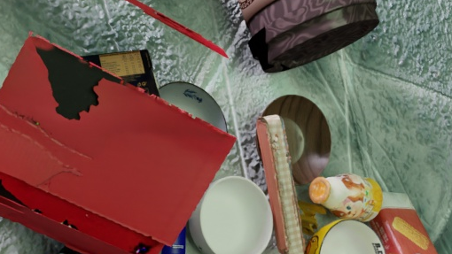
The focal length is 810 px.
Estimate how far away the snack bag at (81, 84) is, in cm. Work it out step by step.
Edge pixels: (47, 79), (154, 79)
Physical size ~ 11.9 cm
Size in the image = 154 - 47 = 107 px
Distance = focal length * physical size / size in the image = 810 * 11.9 / 107 = 90.1 cm
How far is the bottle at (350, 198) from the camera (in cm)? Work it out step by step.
Edge pixels: (308, 189), (382, 202)
Physical size ~ 10.1 cm
Size in the image = sqrt((382 - 308)**2 + (202 - 189)**2) = 75 px
Distance = focal length * physical size / size in the image = 810 * 10.1 / 75 = 109.1 cm
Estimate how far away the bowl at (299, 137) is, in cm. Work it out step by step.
Edge pixels: (279, 96), (320, 175)
Physical size ~ 11.7 cm
Size in the image = sqrt((320 - 279)**2 + (175 - 96)**2) = 89 px
Distance = focal length * physical size / size in the image = 810 * 11.7 / 89 = 106.5 cm
